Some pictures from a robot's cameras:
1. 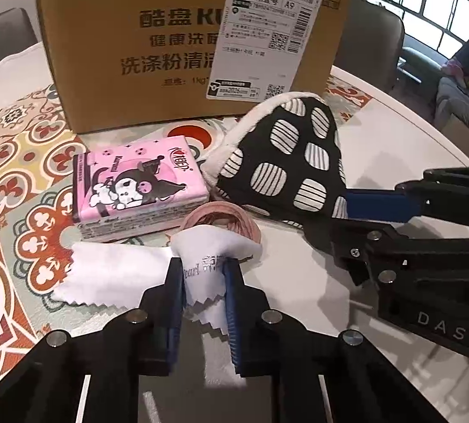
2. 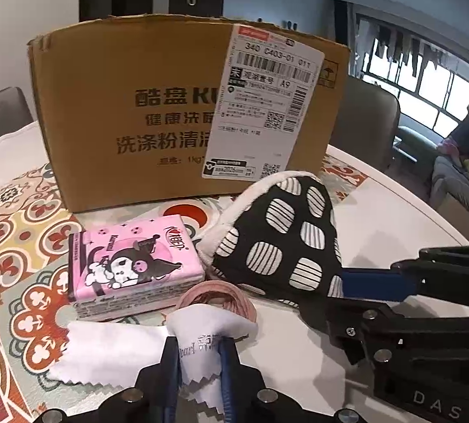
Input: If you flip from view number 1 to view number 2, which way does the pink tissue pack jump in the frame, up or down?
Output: Down.
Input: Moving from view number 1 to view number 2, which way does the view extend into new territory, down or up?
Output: Up.
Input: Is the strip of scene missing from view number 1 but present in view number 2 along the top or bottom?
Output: Top.
